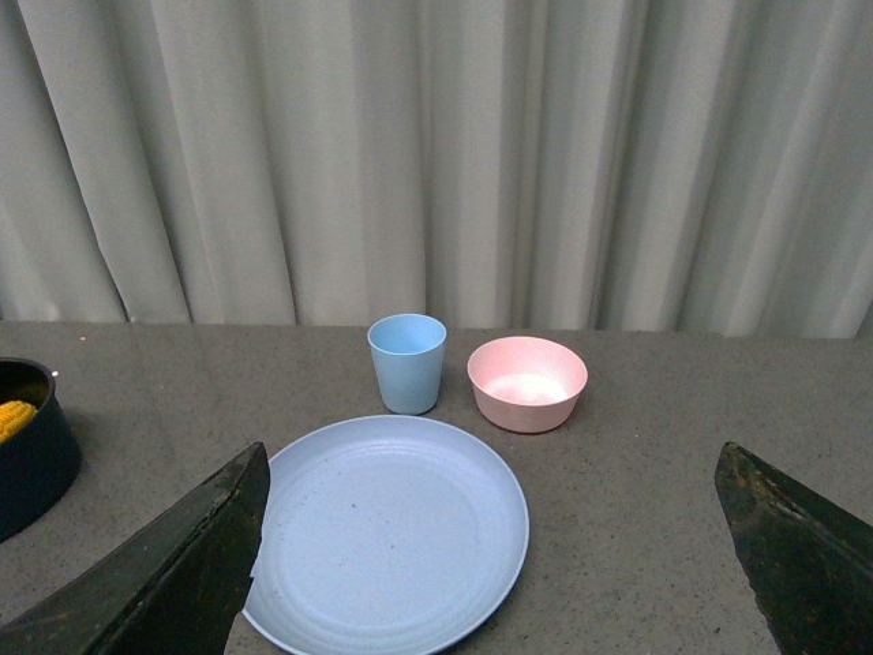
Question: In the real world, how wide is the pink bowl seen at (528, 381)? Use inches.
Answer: around 4.4 inches

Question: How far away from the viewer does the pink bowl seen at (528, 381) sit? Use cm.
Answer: around 59.3 centimetres

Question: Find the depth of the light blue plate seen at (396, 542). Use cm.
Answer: around 41.1 centimetres

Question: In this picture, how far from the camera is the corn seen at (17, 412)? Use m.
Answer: around 0.491 metres

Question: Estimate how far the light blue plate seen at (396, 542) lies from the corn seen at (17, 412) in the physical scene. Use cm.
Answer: around 37.2 centimetres

